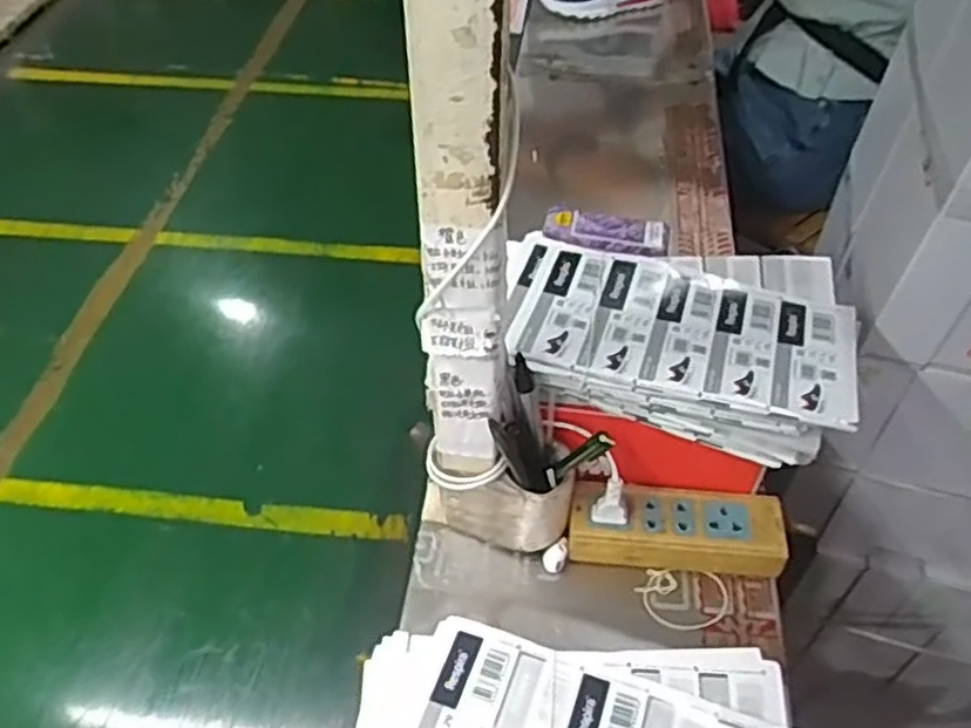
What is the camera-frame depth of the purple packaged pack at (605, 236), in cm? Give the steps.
Edges: (543, 224), (669, 240)
Physical size parallel to the image plane ≈ 12.4 cm
Size in pixels = √((669 − 543)² + (240 − 224)²) = 127 px
Focal length ≈ 820 px
Distance = focal length × physical size ÷ size in pixels = 820 × 12.4 ÷ 127 = 80.1 cm
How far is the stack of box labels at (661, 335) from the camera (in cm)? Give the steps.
Edges: (506, 342), (858, 372)
Physical size parallel to the image plane ≈ 25.7 cm
Size in pixels = √((858 − 506)² + (372 − 342)²) = 353 px
Distance = focal length × physical size ÷ size in pixels = 820 × 25.7 ÷ 353 = 59.7 cm
